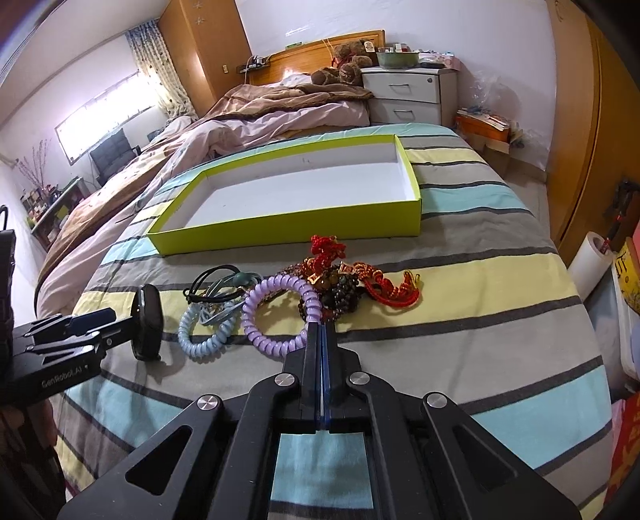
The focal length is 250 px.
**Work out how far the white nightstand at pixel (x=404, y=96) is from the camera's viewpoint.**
35.4 inches.

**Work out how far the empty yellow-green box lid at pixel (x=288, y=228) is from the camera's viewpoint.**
7.7 inches.

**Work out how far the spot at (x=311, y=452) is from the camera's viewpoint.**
3.9 inches.

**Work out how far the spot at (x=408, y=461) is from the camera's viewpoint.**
1.7 inches.

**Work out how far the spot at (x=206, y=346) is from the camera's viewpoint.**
5.9 inches.

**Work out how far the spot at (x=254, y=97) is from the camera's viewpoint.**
57.5 inches.

